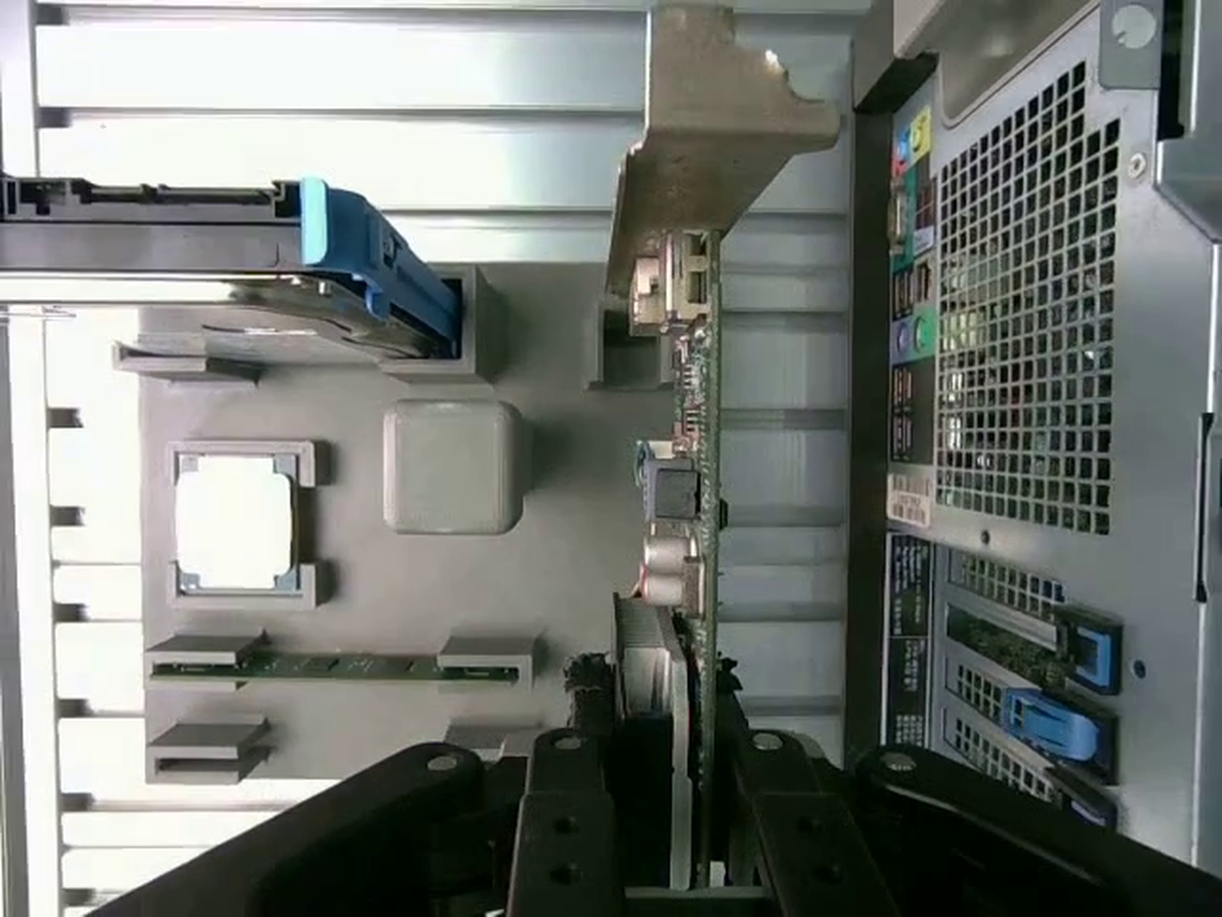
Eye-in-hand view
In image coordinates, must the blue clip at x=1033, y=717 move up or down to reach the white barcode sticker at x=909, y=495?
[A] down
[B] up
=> B
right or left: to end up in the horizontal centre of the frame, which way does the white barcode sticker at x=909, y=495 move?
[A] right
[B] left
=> B
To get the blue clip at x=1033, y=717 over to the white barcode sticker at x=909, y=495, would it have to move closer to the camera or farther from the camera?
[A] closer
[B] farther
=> B
